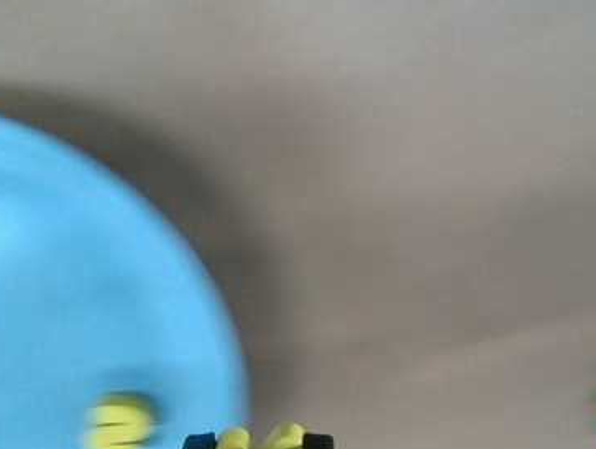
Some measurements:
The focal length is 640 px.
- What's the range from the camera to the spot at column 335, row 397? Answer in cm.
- 23.8 cm
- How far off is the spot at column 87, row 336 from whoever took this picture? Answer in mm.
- 223 mm
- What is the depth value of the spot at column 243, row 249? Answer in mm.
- 219 mm
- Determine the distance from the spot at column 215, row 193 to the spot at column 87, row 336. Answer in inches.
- 2.7 in
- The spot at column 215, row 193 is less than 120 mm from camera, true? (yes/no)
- No
